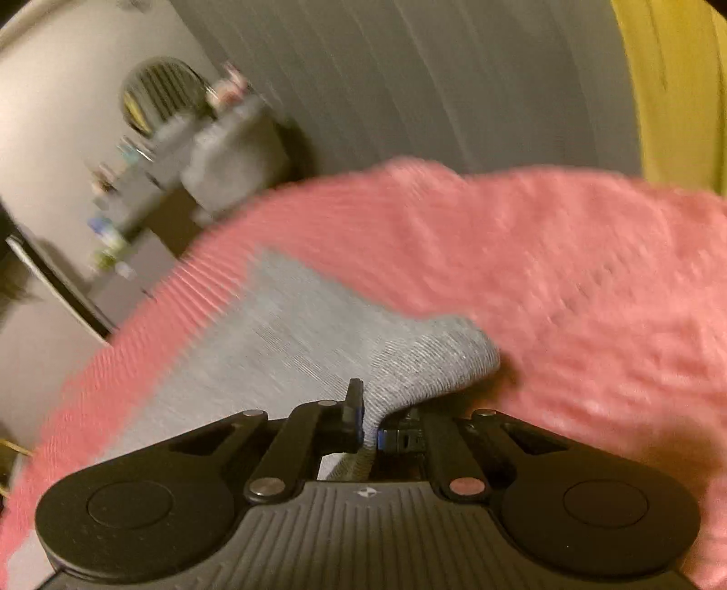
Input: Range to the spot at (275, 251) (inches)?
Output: 13.0 inches.
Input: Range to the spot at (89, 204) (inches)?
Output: 48.0 inches.
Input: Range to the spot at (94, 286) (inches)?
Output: 42.8 inches.
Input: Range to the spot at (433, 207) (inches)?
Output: 11.4 inches.
